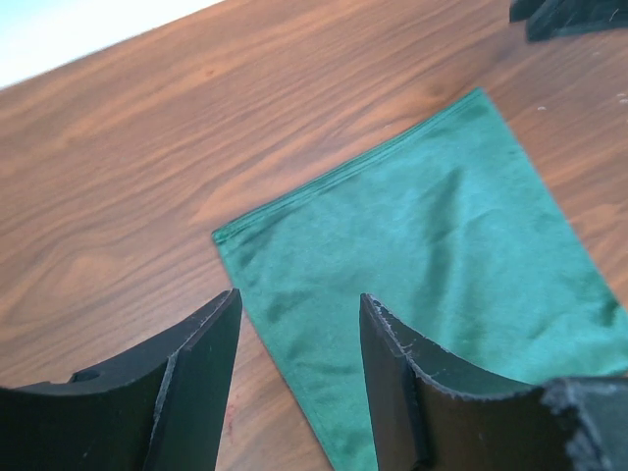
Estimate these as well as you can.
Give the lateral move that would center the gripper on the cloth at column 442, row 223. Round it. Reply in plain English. The left/right gap between the gripper fingers and the cloth measures 0.10 m to the right.
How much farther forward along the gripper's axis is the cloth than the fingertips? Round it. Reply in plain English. Ignoring sideways offset, the cloth is ahead of the fingertips along the gripper's pointing direction by 0.13 m.
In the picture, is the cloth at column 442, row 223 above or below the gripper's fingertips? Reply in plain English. The cloth at column 442, row 223 appears above the gripper's fingertips in the picture.
